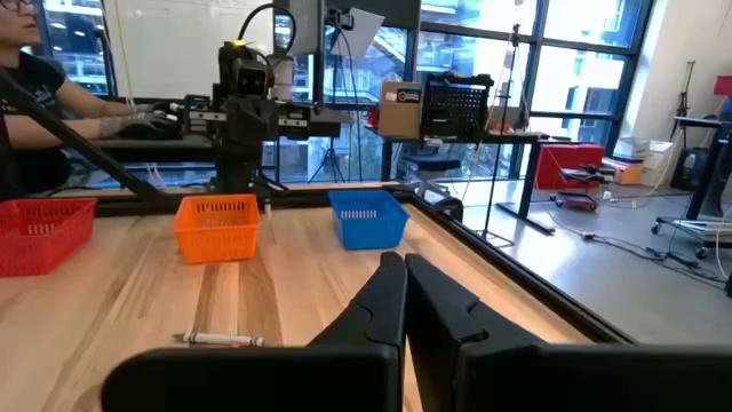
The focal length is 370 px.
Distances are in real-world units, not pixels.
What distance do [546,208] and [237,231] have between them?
3921 mm

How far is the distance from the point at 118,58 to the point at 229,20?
76.5cm

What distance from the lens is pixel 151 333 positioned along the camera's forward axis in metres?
0.37

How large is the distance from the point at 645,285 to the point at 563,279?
0.55 meters

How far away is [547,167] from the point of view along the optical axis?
13.434 feet

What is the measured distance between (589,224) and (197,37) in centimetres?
363.4

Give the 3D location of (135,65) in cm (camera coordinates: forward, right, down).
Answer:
(241.7, -157.4, -93.2)

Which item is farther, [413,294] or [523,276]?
[523,276]

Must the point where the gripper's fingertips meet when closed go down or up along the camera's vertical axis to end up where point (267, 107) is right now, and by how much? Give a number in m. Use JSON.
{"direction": "up", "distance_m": 0.165}

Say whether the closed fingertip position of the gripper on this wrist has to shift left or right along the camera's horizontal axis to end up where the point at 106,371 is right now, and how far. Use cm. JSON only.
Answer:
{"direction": "left", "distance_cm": 24.4}

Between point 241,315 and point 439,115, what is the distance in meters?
2.32

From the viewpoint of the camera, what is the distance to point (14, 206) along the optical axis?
53.4 centimetres

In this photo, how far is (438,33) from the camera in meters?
3.80

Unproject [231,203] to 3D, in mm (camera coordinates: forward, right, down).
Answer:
(630, -242, -6)

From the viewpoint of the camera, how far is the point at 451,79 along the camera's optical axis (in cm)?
242.6

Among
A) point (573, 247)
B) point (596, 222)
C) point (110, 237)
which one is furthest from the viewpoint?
point (596, 222)

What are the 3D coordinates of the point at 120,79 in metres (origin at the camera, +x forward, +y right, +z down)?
(2.443, -1.691, -0.850)

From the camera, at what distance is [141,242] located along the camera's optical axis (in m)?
0.56

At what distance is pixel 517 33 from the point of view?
3.67 m

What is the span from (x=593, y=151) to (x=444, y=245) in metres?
4.41

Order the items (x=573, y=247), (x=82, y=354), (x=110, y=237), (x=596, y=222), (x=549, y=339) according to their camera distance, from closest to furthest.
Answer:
(x=82, y=354)
(x=549, y=339)
(x=110, y=237)
(x=573, y=247)
(x=596, y=222)

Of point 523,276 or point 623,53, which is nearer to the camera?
point 523,276

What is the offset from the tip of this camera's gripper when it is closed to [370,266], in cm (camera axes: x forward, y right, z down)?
(42.8, -1.5, 6.8)

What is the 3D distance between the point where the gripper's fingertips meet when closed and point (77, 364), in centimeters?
36.9

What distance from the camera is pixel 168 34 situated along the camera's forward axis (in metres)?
2.42

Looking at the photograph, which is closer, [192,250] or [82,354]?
[82,354]

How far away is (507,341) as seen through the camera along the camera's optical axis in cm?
5.8
